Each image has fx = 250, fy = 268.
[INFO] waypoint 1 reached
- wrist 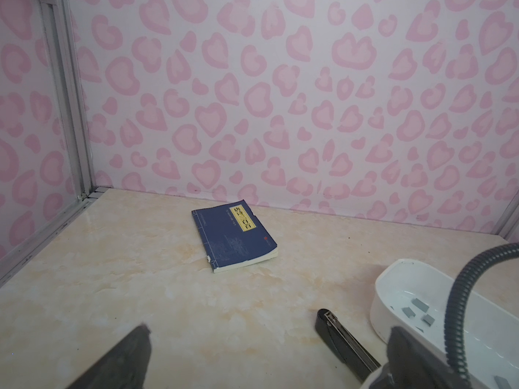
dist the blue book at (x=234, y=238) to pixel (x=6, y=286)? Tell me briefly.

Roughly 13.3 in.

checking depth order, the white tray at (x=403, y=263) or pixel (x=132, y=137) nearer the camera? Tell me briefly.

It looks like the white tray at (x=403, y=263) is nearer.

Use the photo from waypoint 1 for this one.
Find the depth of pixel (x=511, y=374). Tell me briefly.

13.3 in or so.

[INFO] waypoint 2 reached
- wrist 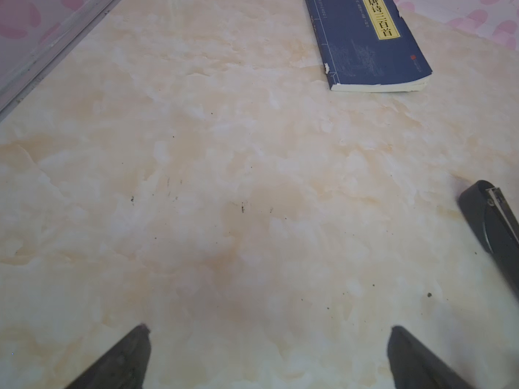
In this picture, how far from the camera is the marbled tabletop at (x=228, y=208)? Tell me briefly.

Maybe 8.8 in.

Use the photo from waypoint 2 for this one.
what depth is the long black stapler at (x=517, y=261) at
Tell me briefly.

Depth: 8.5 in.

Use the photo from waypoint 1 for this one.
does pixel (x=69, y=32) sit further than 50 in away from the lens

no

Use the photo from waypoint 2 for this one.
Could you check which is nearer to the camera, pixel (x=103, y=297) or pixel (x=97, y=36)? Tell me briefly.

The nearer one is pixel (x=103, y=297).

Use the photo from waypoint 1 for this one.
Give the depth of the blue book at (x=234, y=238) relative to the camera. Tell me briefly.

The blue book at (x=234, y=238) sits about 19.6 in away.

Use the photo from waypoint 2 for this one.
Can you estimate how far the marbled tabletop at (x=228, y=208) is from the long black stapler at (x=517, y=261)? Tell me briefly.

The distance is about 10.6 in.

